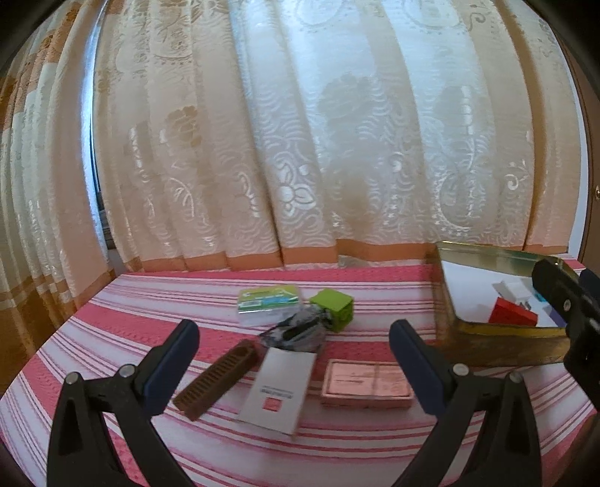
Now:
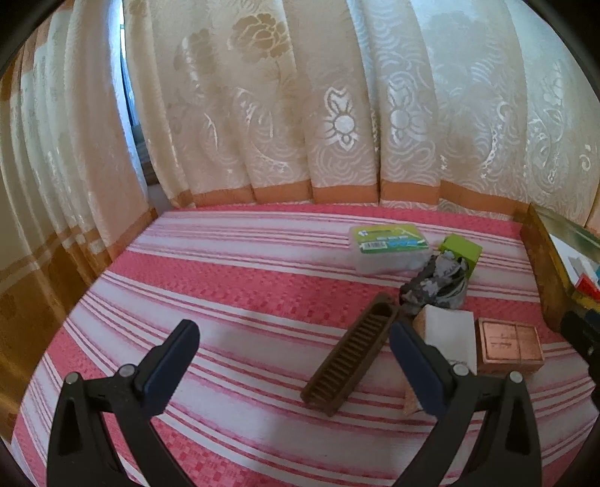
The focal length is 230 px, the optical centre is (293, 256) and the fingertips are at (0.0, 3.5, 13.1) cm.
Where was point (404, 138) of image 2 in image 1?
[292, 209]
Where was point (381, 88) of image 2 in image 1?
[267, 169]
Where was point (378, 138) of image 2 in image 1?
[271, 212]
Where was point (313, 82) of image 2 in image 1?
[216, 170]
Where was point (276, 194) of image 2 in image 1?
[201, 263]
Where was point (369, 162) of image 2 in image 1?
[268, 233]
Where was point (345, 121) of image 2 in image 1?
[243, 201]
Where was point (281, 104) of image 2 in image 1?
[199, 188]
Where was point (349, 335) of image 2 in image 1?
[212, 367]
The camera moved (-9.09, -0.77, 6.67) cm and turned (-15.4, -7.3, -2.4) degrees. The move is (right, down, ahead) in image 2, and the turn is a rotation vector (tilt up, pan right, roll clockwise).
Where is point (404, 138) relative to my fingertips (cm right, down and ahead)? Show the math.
Same point in image 1: (292, 209)
Lens distortion: too large to triangulate
Depth ≈ 22.6 cm
Right of the camera ≈ 13.4 cm
Down from the camera ≈ -14.3 cm
From the fingertips = (right, down, depth) - fingertips = (13.4, -14.3, 22.6) - (0.0, 3.5, 13.1) = (13.4, -17.8, 9.5) cm
Between the fingers? no
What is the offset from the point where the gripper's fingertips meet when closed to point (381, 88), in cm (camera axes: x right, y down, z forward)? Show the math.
Same point in image 1: (267, 169)
Lens distortion: too large to triangulate
Depth ≈ 19.1 cm
Right of the camera ≈ 9.8 cm
Down from the camera ≈ -18.7 cm
From the fingertips = (right, down, depth) - fingertips = (9.8, -18.7, 19.1) - (0.0, 3.5, 13.1) = (9.8, -22.2, 6.0) cm
Between the fingers? no
